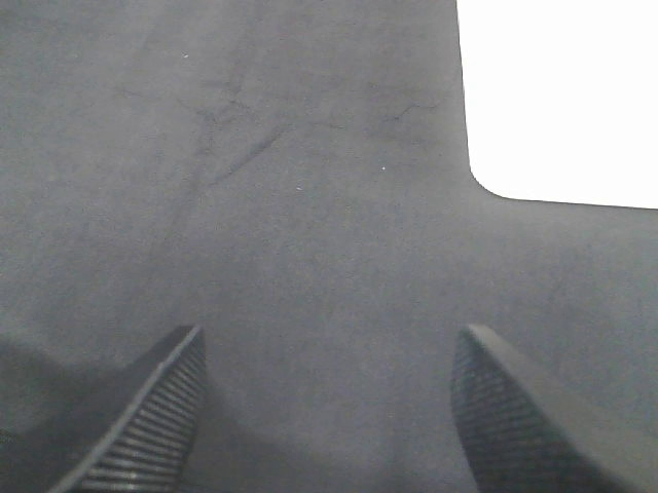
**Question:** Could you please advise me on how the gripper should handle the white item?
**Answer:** Move the view toward the upper right first to see the whole item, then grip it gently by its edges.

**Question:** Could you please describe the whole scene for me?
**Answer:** The view looks down on a dark grey, slightly creased surface with a few tiny pale specks. A plain, bright white item with a rounded corner is partly visible at the upper right. Two dark, ridged gripper fingers reach in from the bottom, with nothing held between them.

**Question:** How far apart are the fingertips and the white box at (561,91)?
**Answer:** Approximately 0.436 m.

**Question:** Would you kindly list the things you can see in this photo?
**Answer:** Two ridged gripper fingers, a white round-cornered item, dark grey surface

